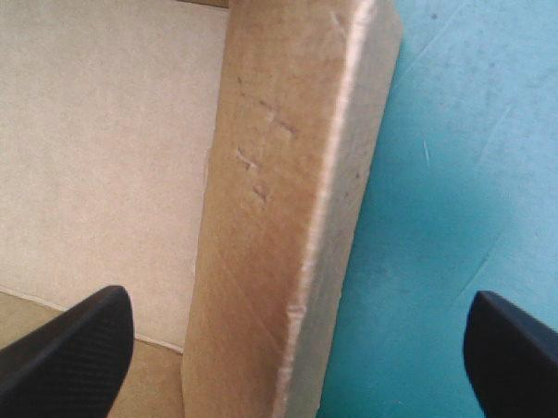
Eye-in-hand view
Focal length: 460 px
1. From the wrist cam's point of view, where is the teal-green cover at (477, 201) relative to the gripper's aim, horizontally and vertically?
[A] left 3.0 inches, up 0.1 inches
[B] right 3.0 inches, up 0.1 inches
B
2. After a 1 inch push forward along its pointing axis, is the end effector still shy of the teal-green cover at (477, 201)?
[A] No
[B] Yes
B
